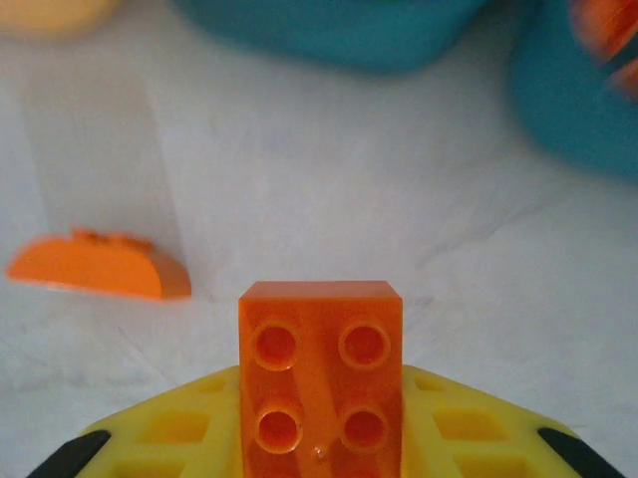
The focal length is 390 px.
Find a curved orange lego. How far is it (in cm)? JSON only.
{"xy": [121, 264], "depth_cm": 15.0}
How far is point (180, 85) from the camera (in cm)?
19.2
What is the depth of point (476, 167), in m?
0.180
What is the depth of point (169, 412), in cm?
6.9
